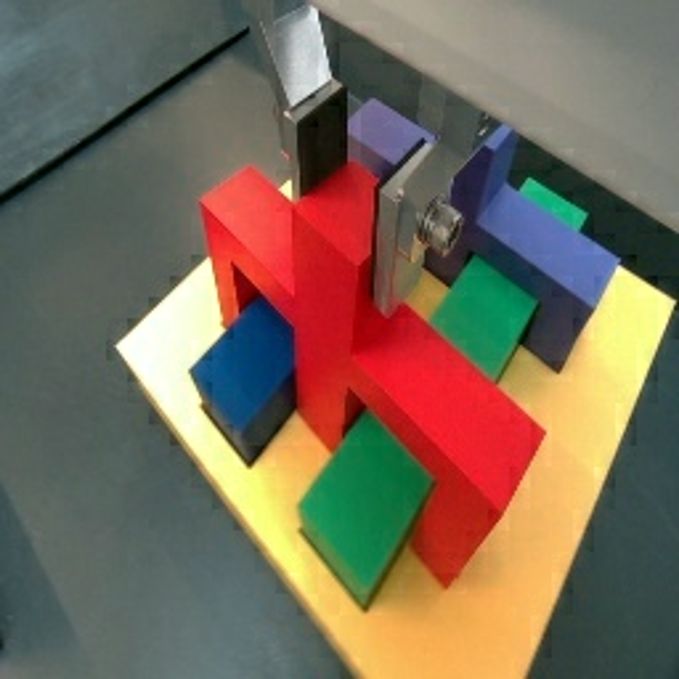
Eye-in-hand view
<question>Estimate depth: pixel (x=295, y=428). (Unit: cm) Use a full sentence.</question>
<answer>The distance from the camera to pixel (x=295, y=428) is 21.0 cm.</answer>
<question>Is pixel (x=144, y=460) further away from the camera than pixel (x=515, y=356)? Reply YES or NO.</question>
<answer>YES.</answer>
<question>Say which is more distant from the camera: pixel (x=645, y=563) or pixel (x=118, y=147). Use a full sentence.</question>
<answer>When pixel (x=645, y=563) and pixel (x=118, y=147) are compared by camera distance, the farther is pixel (x=118, y=147).</answer>
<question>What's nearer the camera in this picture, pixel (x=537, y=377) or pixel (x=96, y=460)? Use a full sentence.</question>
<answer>Comparing pixel (x=537, y=377) and pixel (x=96, y=460), the smaller distance from the camera belongs to pixel (x=537, y=377).</answer>
